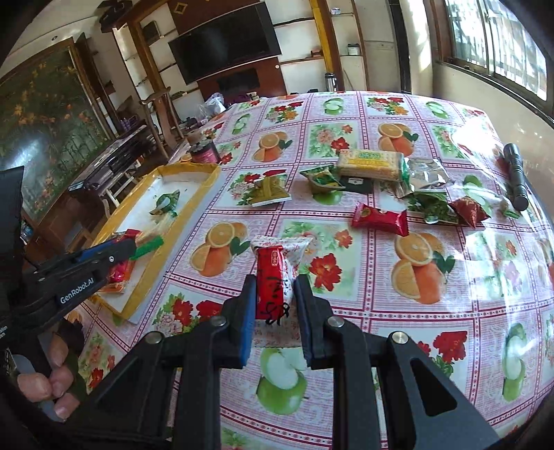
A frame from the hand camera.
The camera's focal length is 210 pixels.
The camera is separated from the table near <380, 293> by 0.18m.
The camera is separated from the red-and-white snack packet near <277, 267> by 0.11m.
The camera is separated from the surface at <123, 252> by 0.16m.
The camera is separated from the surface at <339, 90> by 1.79m.
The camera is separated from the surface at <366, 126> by 0.34m.
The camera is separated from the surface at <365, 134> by 0.33m.
